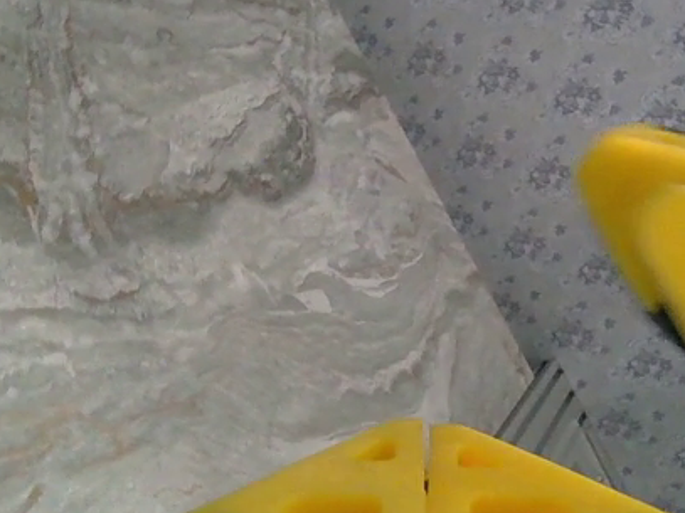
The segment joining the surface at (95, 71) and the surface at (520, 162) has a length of forty-three centimetres.
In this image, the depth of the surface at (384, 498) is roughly seven centimetres.
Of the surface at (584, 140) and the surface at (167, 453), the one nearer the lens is the surface at (167, 453).
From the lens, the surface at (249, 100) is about fifty-five centimetres away.
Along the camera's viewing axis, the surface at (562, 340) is seventy-three centimetres out.
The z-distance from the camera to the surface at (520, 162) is sixty-nine centimetres.
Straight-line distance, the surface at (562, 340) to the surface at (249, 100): forty-four centimetres.
